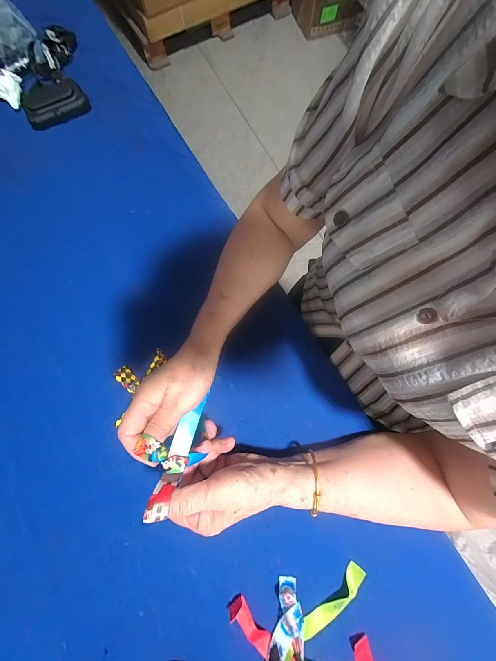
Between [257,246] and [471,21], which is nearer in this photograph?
[471,21]

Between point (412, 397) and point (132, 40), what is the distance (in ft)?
7.394

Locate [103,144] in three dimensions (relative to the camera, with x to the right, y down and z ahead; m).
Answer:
(-0.260, -0.335, 0.428)

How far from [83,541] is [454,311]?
492mm

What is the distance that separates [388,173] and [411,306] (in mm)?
102

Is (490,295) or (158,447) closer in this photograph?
(490,295)

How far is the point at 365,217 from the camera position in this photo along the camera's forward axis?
0.191 metres

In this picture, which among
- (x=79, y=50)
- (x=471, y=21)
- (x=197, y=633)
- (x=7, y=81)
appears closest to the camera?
(x=471, y=21)

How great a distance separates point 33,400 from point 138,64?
2145 mm

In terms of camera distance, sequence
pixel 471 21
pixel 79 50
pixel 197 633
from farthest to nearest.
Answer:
1. pixel 79 50
2. pixel 197 633
3. pixel 471 21

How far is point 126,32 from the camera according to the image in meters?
1.330

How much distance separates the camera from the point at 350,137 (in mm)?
193

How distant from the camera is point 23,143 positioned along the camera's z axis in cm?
43.6

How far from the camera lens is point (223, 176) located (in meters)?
1.292

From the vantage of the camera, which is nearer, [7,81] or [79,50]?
[7,81]

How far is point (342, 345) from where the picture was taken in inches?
13.69

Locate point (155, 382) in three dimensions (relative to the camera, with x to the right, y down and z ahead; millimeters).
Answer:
(-96, 54, 245)

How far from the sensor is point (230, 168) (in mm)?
1314

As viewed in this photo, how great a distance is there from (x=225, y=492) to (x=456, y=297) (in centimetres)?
25.3

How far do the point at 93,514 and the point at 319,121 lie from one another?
53.1 cm

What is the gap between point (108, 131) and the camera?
425 millimetres

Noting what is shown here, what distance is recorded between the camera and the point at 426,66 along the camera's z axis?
14.8cm

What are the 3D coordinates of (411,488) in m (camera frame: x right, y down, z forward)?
(0.177, 0.171, 0.256)
